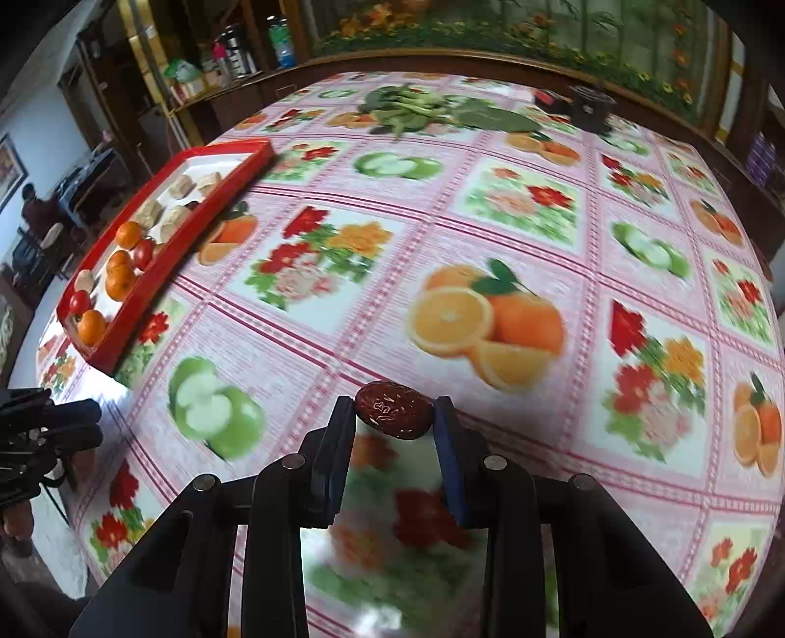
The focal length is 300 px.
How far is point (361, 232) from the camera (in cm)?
20.6
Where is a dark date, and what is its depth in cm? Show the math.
Location: (396, 411)
Opposite edges: (384, 433), (402, 385)
Apparent size = sqrt((402 - 384)^2 + (433 - 385)^2) = 51 px
Physical size ≈ 2.1 cm
Distance = focal length * physical size / apparent size = 300 * 2.1 / 51 = 12.4 cm
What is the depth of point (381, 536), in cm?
11.1
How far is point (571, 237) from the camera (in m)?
0.185
